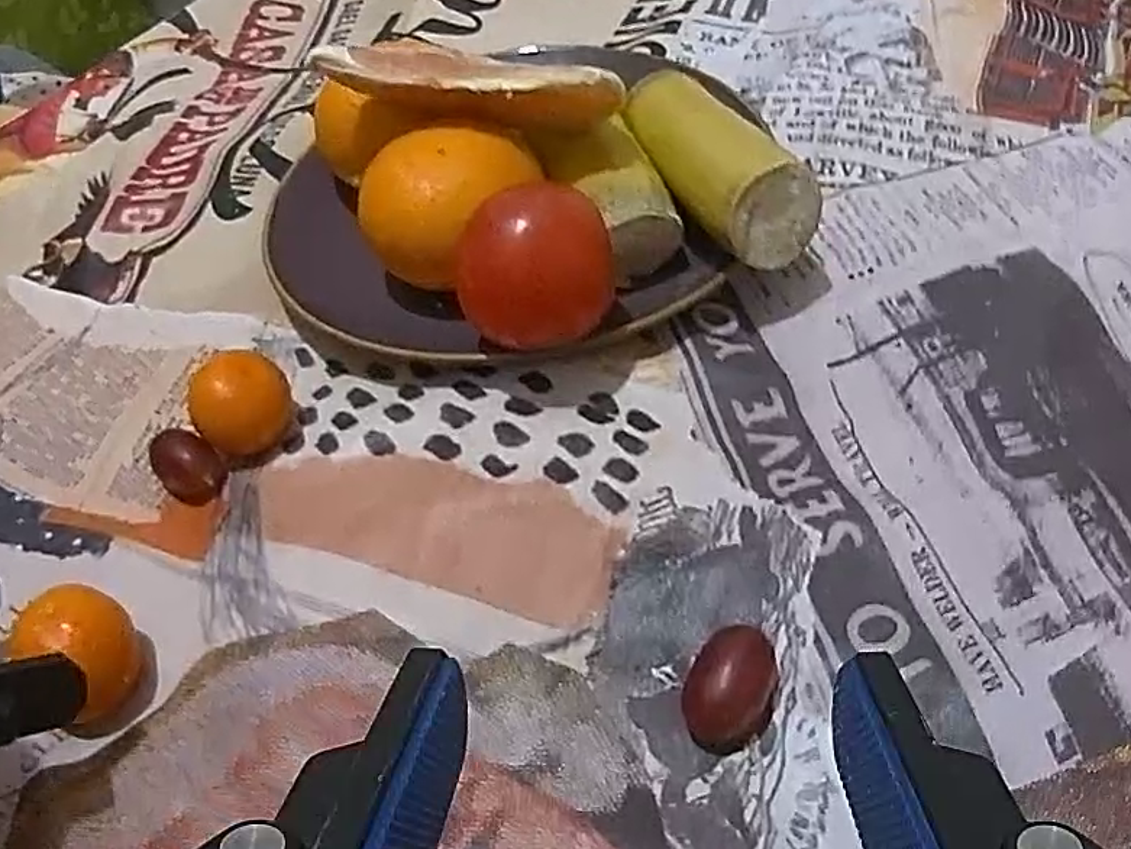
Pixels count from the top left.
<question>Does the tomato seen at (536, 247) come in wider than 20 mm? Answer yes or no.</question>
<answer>yes</answer>
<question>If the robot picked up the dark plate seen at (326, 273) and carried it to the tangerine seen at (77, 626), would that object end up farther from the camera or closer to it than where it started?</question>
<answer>closer</answer>
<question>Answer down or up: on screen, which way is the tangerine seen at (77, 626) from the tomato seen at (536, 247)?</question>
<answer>down</answer>
